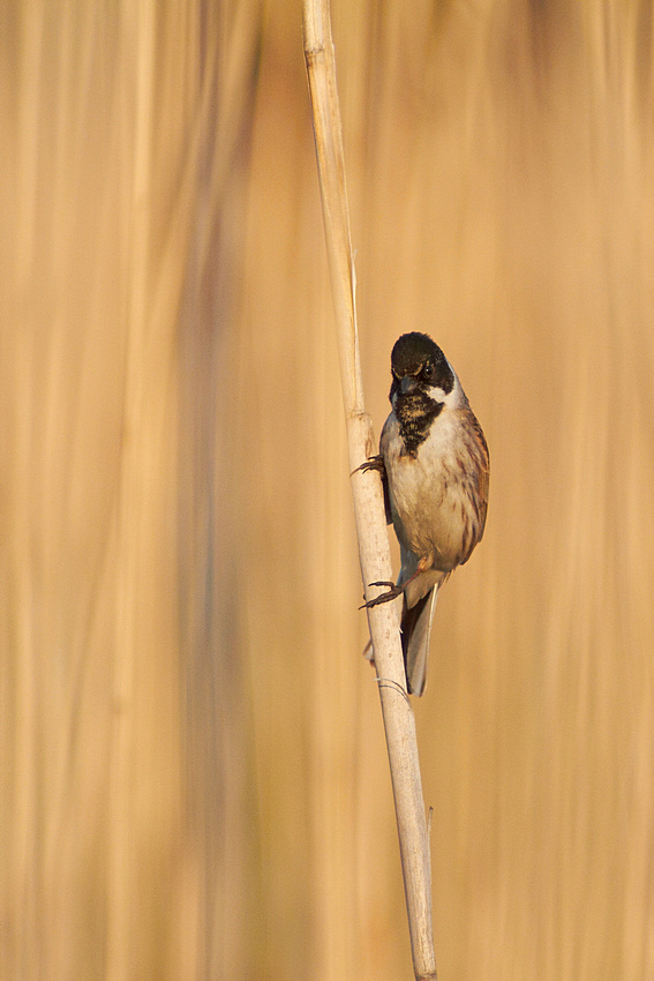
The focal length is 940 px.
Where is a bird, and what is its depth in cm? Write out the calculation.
Position in the image: (428, 487)
Endpoints: (418, 695), (431, 342)
Size in the image = sqrt((431 - 418)^2 + (695 - 342)^2) = 353 px
Physical size: about 13.2 cm
Distance from the camera = focal length * physical size / size in the image = 940 * 13.2 / 353 = 35.2 cm
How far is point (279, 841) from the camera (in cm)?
38.1
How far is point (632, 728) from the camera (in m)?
0.398
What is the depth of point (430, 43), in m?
0.406
